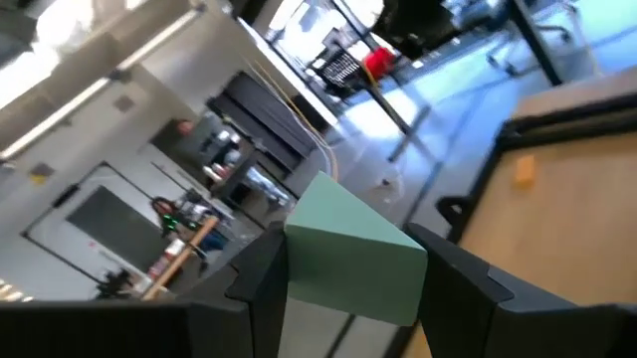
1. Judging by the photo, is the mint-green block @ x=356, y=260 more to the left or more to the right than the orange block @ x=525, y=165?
left
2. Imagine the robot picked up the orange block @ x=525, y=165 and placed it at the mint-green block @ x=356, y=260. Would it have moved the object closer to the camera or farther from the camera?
closer
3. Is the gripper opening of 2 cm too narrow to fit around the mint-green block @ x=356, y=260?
yes
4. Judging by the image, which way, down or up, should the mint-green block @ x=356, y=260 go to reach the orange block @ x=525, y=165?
up
